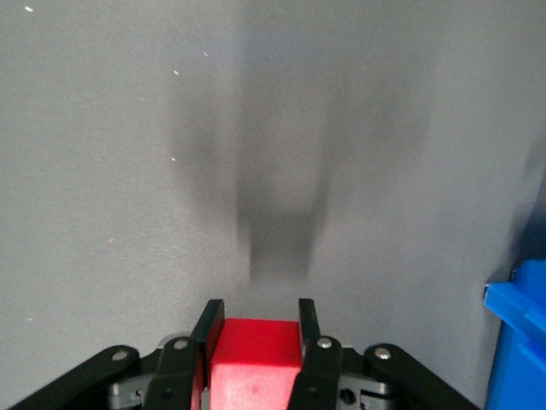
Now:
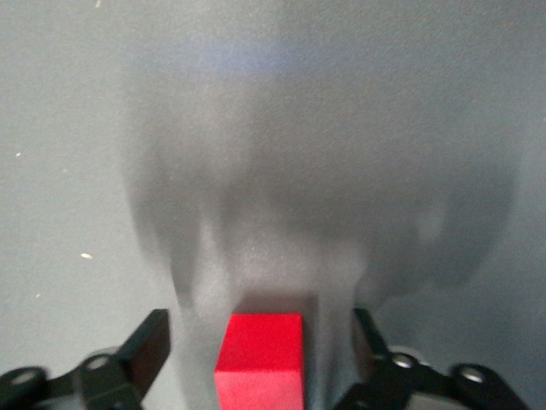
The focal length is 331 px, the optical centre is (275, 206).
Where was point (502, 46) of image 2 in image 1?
[339, 277]
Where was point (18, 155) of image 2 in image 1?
[28, 320]
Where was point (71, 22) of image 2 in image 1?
[87, 247]
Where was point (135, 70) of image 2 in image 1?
[126, 276]
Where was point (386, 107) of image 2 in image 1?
[279, 302]
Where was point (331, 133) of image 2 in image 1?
[247, 314]
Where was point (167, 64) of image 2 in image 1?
[149, 274]
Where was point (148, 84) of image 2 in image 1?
[135, 283]
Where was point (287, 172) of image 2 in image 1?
hidden
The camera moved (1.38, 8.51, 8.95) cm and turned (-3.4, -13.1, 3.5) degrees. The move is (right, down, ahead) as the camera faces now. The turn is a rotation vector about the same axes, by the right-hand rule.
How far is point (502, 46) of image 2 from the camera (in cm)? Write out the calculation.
In image 1: (339, 277)
Lens distortion: small
Corrected for the turn = (339, 277) rotated by (3.4, 13.1, -3.5) degrees = (425, 255)
Shift in y = 255 - 46 = 209 px
Pixels from centre = 255 - 206 = 49 px
Depth = (focal length × move down - pixels from centre × move ahead) / shift = (331 × 8.51 - 49 × 8.95) / 209 = (2816.81 - 438.55) / 209 = 2378.26 / 209 = 11.4 cm
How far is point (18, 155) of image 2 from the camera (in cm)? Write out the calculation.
In image 1: (28, 320)
Lens distortion: small
Corrected for the turn = (28, 320) rotated by (3.4, 13.1, -3.5) degrees = (139, 297)
Shift in y = 297 - 155 = 142 px
Pixels from centre = 297 - 206 = 91 px
Depth = (focal length × move down - pixels from centre × move ahead) / shift = (331 × 8.51 - 91 × 8.95) / 142 = (2816.81 - 814.45) / 142 = 2002.36 / 142 = 14.1 cm
